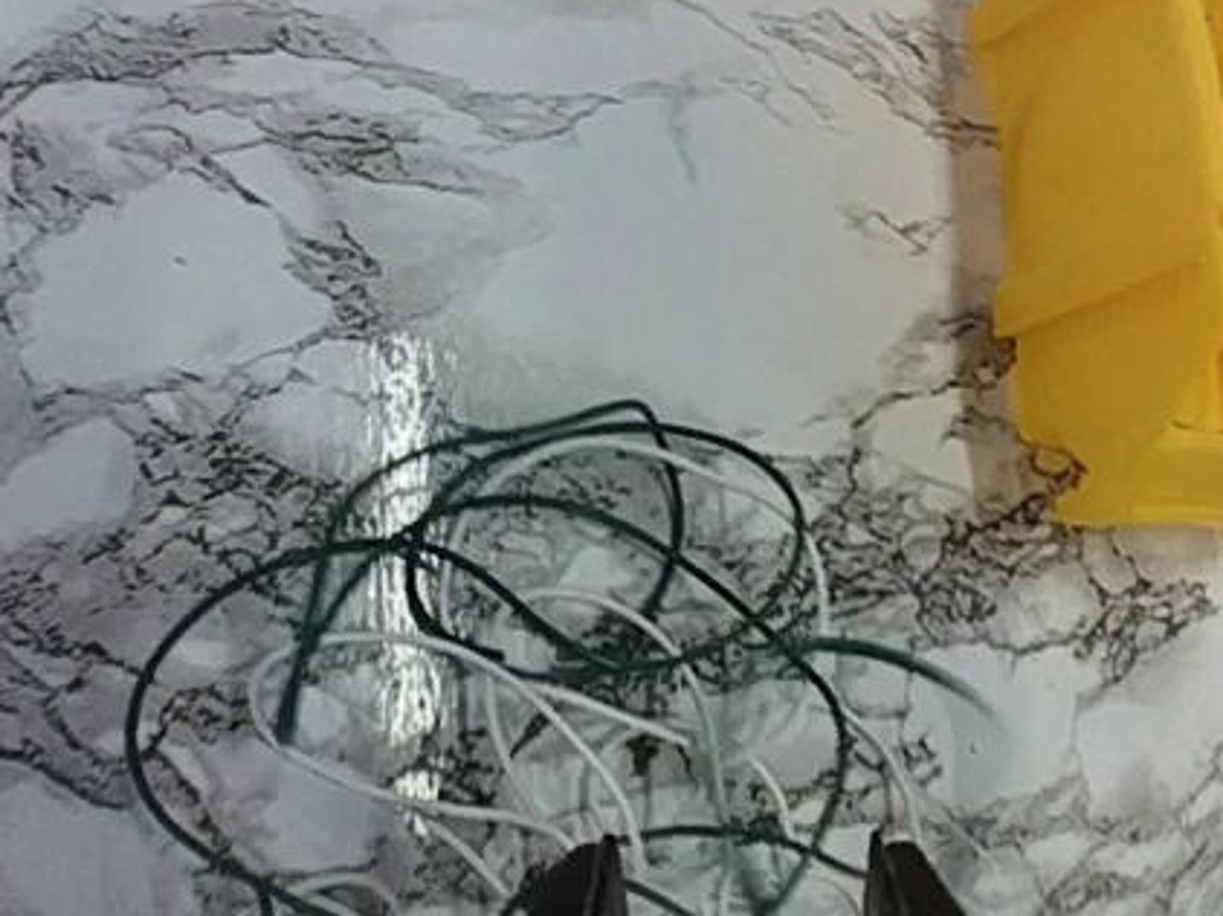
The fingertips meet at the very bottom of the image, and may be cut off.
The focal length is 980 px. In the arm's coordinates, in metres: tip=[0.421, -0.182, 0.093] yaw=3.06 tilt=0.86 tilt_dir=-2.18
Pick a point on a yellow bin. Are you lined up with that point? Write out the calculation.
Yellow bin: pixel (1186, 97)
Where the gripper would land if lowered vertically: (510, 788)
Error right in the image ≈ 0.121 m
Error up in the image ≈ 0.138 m
Image right, in the arm's axes = (cos(yaw), sin(yaw)) = (cos(3.06), sin(3.06)) = (-0.997, 0.082)
Image up, in the arm's axes = (-sin(yaw), cos(yaw)) = (-0.082, -0.997)
Move = error right × image right + error up × image up = 0.121 × (-0.997, 0.082) + 0.138 × (-0.082, -0.997) = (-0.132, -0.128) m
Goal = tip + move = (0.421, -0.182) + (-0.132, -0.128) = (0.289, -0.310) m
Distance to move = √((-0.132)² + (-0.128)²) = 0.184 m
Lined up (within 0.02 m)? 0.184 ≥ 0.02, so no
